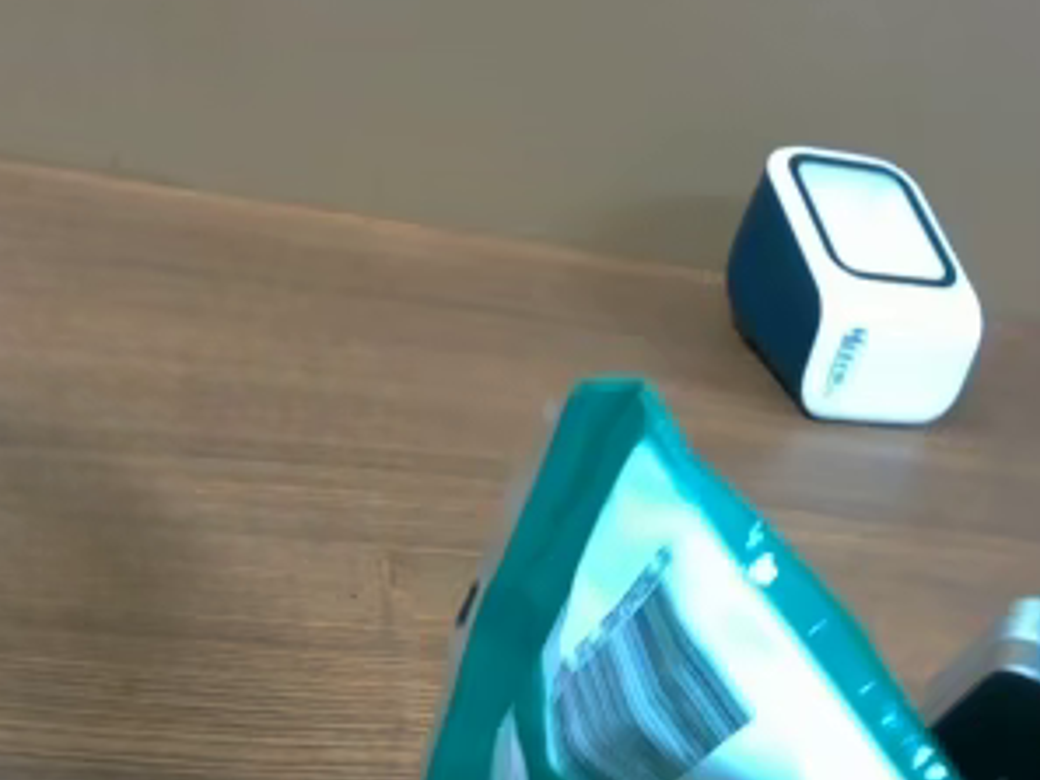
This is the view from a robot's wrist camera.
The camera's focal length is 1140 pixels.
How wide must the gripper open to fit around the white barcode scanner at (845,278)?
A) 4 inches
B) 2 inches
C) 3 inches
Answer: A
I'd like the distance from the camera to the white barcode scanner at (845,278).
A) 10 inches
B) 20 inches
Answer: B
